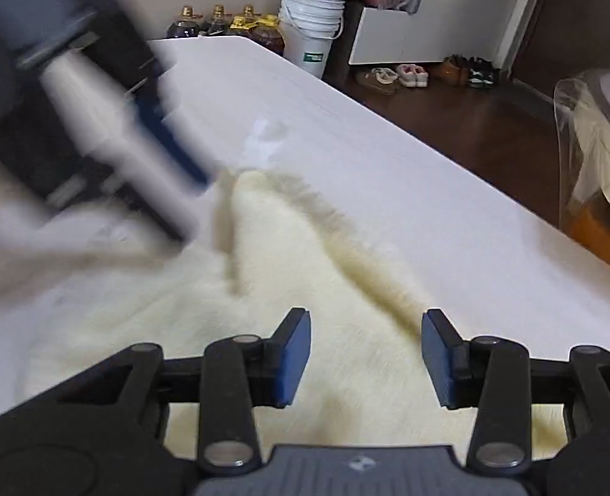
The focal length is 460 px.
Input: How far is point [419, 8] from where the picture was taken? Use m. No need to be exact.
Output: 2.20
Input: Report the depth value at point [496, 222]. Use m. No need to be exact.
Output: 0.36
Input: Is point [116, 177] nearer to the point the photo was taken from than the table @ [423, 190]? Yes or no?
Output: yes
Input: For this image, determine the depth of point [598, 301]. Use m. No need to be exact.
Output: 0.30
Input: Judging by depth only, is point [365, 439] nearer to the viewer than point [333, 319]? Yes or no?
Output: yes
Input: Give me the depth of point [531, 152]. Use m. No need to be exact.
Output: 2.15
